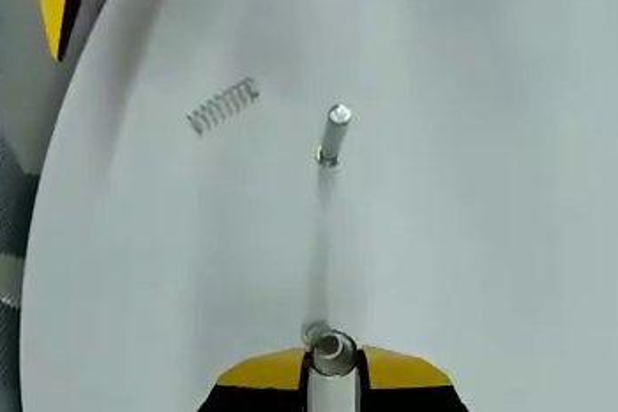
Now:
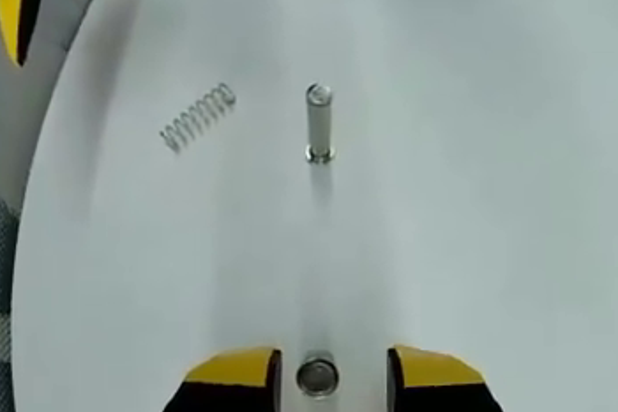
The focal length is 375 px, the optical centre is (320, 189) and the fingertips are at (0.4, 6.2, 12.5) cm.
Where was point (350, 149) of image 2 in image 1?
[357, 157]
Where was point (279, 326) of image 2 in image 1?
[277, 316]
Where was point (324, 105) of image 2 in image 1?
[343, 124]
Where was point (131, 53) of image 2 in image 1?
[160, 27]
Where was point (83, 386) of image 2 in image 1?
[92, 346]
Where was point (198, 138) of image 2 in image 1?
[221, 124]
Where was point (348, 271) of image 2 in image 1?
[341, 269]
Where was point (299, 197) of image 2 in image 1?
[305, 194]
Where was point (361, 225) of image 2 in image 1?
[356, 228]
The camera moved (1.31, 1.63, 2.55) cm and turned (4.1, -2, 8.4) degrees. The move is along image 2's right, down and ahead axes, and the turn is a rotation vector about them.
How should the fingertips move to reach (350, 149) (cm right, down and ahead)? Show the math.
Match in image 1: (357, 157)
Lens distortion: small
With the camera's turn undone = (357, 157) rotated by (-4.1, 2, -8.4) degrees = (367, 178)
Disparity in y = 178 − 149 = 29 px
Pixels from centre = 178 − 189 = -11 px
Depth = (focal length × move down − pixels from centre × move ahead) / disparity = (375 × 1.63 − (-11) × 2.55) / 29 = (611.25 − (-28.05)) / 29 = 639.3 / 29 = 22.0 cm
Right of the camera = (x − centre x) × depth / focal length = (350 − 320) × 22.0 / 375 = 1.8 cm
Down from the camera = (y − centre y) × depth / focal length = (149 − 189) × 22.0 / 375 = -2.3 cm
From the fingertips = (right, down, depth) − fingertips = (1.8, -2.3, 22.0) − (0.4, 6.2, 12.5) = (1.4, -8.5, 9.5) cm
Between the fingers? no
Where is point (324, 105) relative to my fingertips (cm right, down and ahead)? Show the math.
Match in image 1: (343, 124)
Lens distortion: small
With the camera's turn undone = (343, 124) rotated by (-4.1, 2, -8.4) degrees = (348, 148)
Disparity in y = 148 − 105 = 43 px
Pixels from centre = 148 − 189 = -41 px
Depth = (focal length × move down − pixels from centre × move ahead) / disparity = (375 × 1.63 − (-41) × 2.55) / 43 = (611.25 − (-104.55)) / 43 = 715.8 / 43 = 16.6 cm
Right of the camera = (x − centre x) × depth / focal length = (324 − 320) × 16.6 / 375 = 0.2 cm
Down from the camera = (y − centre y) × depth / focal length = (105 − 189) × 16.6 / 375 = -3.7 cm
From the fingertips = (right, down, depth) − fingertips = (0.2, -3.7, 16.6) − (0.4, 6.2, 12.5) = (-0.2, -9.9, 4.1) cm
Between the fingers? no
